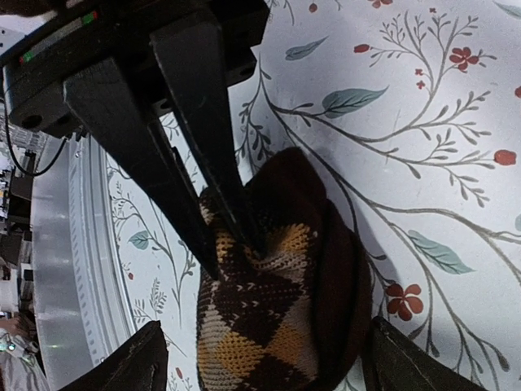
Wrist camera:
fingertips to the fabric at x=261, y=342:
2.1 centimeters.
